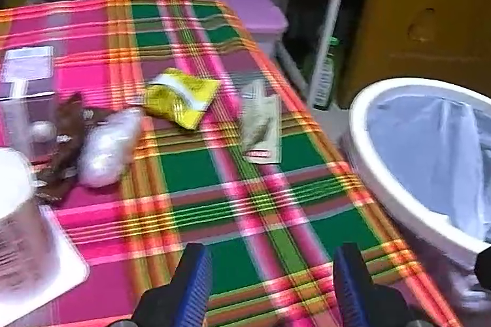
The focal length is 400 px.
### Moving the yellow wrapper at pixel [180, 97] toward the white bin at pixel [459, 171]: up or down, as seen in the picture? Format: JSON
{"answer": "down"}

### Tell me whether the yellow wrapper at pixel [180, 97] has to head closer to the camera or farther from the camera to reach the white bin at pixel [459, 171]. Format: JSON
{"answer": "farther"}

### From this view, does the yellow wrapper at pixel [180, 97] appear wider than 10 cm? Format: JSON
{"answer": false}

### Keeping the yellow wrapper at pixel [180, 97] where it is, which way must the white bin at pixel [459, 171] be moved to reach it, right or left? Format: JSON
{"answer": "left"}

